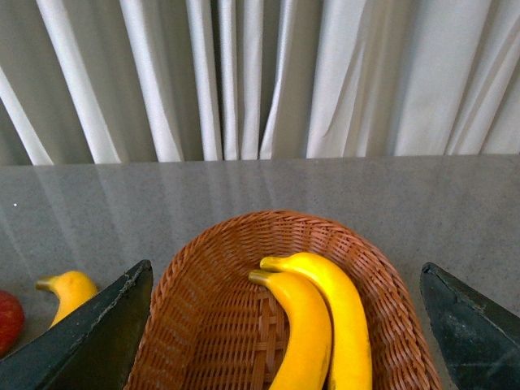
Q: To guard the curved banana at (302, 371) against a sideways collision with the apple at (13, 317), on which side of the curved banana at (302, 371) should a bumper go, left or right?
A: Left
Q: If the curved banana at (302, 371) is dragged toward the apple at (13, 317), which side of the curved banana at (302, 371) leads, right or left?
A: Left
